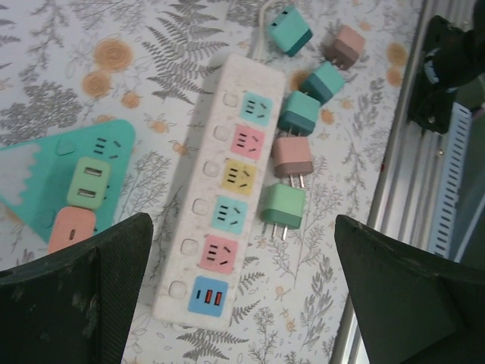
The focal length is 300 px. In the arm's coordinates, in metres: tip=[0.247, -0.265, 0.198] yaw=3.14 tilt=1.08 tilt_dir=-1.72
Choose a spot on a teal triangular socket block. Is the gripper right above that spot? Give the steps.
Teal triangular socket block: at (37, 163)
Going straight down, the gripper lands at: (202, 230)
Gap right in the image: about -0.150 m
Gap up in the image: about 0.056 m
Image right, in the arm's axes = (cos(yaw), sin(yaw)) = (cos(3.14), sin(3.14)) = (-1.000, 0.002)
Image up, in the arm's axes = (-sin(yaw), cos(yaw)) = (-0.002, -1.000)
Move = gap right * image right + gap up * image up = -0.150 * (-1.000, 0.002) + 0.056 * (-0.002, -1.000) = (0.150, -0.056) m
New position = tip + move = (0.247, -0.265) + (0.150, -0.056) = (0.397, -0.321) m
Distance to move = sqrt(0.150^2 + (-0.056)^2) = 0.160 m
Lined up (within 0.02 m)? 0.160 >= 0.02, so no
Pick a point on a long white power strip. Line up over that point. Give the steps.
Long white power strip: at (198, 227)
Going straight down, the gripper lands at: (202, 230)
Gap right in the image: about -0.004 m
Gap up in the image: about 0.002 m
Image right, in the arm's axes = (cos(yaw), sin(yaw)) = (cos(3.14), sin(3.14)) = (-1.000, 0.002)
Image up, in the arm's axes = (-sin(yaw), cos(yaw)) = (-0.002, -1.000)
Move = gap right * image right + gap up * image up = -0.004 * (-1.000, 0.002) + 0.002 * (-0.002, -1.000) = (0.004, -0.002) m
New position = tip + move = (0.247, -0.265) + (0.004, -0.002) = (0.251, -0.267) m
Distance to move = sqrt(0.004^2 + (-0.002)^2) = 0.004 m
Lined up already (within 0.02 m)? 0.004 < 0.02, so yes
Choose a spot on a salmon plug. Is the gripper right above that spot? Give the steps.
Salmon plug: at (71, 227)
Going straight down, the gripper lands at: (202, 230)
Gap right in the image: about -0.108 m
Gap up in the image: about -0.001 m
Image right, in the arm's axes = (cos(yaw), sin(yaw)) = (cos(3.14), sin(3.14)) = (-1.000, 0.002)
Image up, in the arm's axes = (-sin(yaw), cos(yaw)) = (-0.002, -1.000)
Move = gap right * image right + gap up * image up = -0.108 * (-1.000, 0.002) + (-0.001) * (-0.002, -1.000) = (0.108, 0.001) m
New position = tip + move = (0.247, -0.265) + (0.108, 0.001) = (0.355, -0.264) m
Distance to move = sqrt(0.108^2 + 0.001^2) = 0.108 m
Lined up (within 0.02 m)? 0.108 >= 0.02, so no
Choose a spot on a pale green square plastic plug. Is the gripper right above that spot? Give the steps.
Pale green square plastic plug: at (87, 182)
Going straight down, the gripper lands at: (202, 230)
Gap right in the image: about -0.100 m
Gap up in the image: about 0.034 m
Image right, in the arm's axes = (cos(yaw), sin(yaw)) = (cos(3.14), sin(3.14)) = (-1.000, 0.002)
Image up, in the arm's axes = (-sin(yaw), cos(yaw)) = (-0.002, -1.000)
Move = gap right * image right + gap up * image up = -0.100 * (-1.000, 0.002) + 0.034 * (-0.002, -1.000) = (0.100, -0.034) m
New position = tip + move = (0.247, -0.265) + (0.100, -0.034) = (0.347, -0.299) m
Distance to move = sqrt(0.100^2 + (-0.034)^2) = 0.106 m
Lined up (within 0.02 m)? 0.106 >= 0.02, so no
